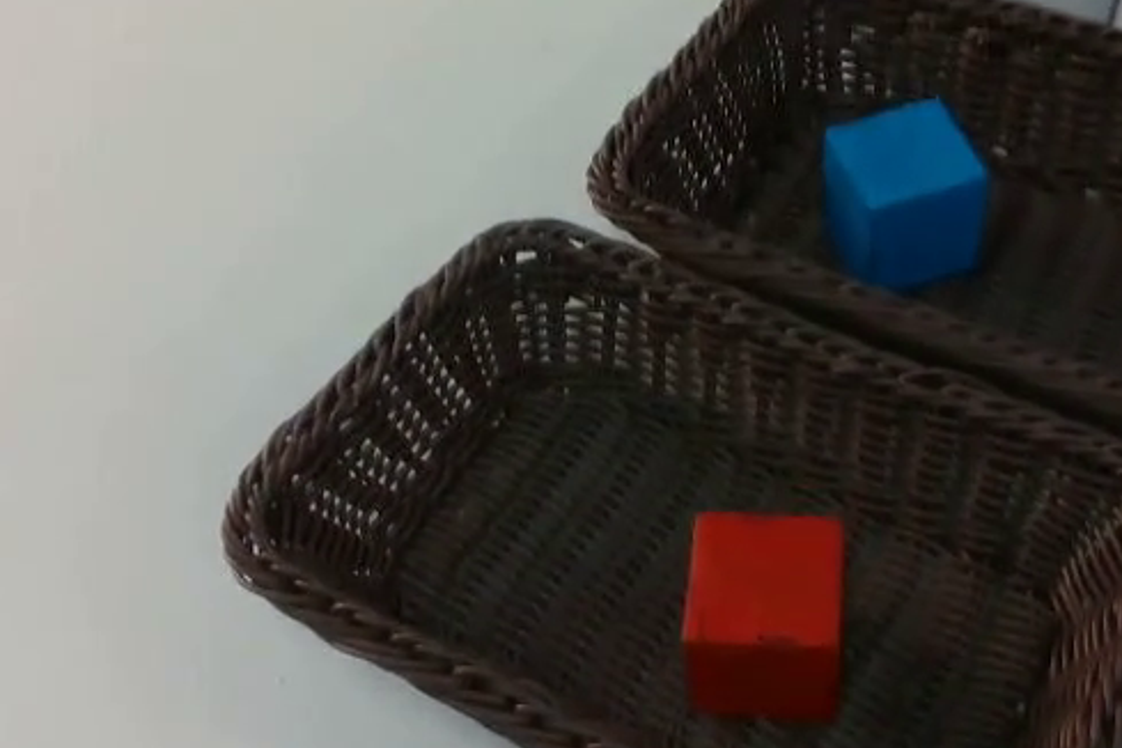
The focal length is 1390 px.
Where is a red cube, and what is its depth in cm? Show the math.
Pixel: (765, 616)
Edge pixels: (760, 716), (764, 514)
Size in pixels = sqrt((764 - 760)**2 + (716 - 514)**2) = 202 px
Physical size ~ 6.7 cm
Distance from the camera = focal length * physical size / size in pixels = 1390 * 6.7 / 202 = 46.1 cm
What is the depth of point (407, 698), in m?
0.497
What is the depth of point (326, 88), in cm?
70.6
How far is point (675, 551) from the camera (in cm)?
51.3
